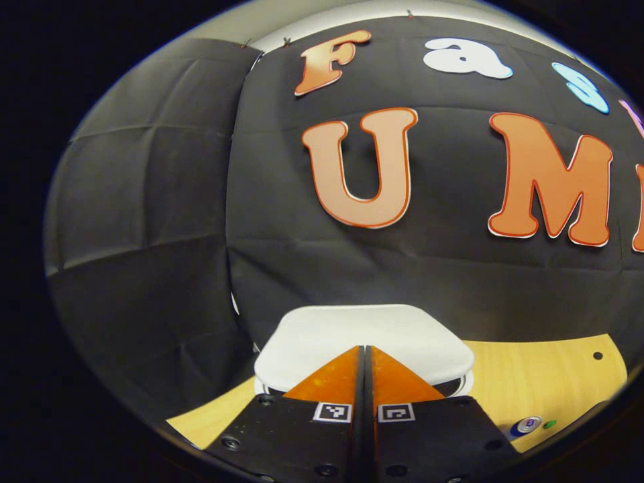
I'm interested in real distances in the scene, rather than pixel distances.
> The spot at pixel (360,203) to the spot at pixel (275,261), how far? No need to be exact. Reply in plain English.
About 38 cm, straight-line.
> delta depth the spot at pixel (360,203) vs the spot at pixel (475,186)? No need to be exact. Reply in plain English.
The spot at pixel (360,203) is farther by 18 cm.
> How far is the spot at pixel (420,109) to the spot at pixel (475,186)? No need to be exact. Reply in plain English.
That's roughly 25 cm.
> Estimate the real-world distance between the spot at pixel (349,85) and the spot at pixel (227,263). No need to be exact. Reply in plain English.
They're about 84 cm apart.
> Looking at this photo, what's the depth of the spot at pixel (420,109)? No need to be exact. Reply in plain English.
The depth is 39 cm.
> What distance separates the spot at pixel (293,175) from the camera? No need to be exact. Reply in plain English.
I'd estimate 64 cm.
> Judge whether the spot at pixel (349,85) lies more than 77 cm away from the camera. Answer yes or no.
no
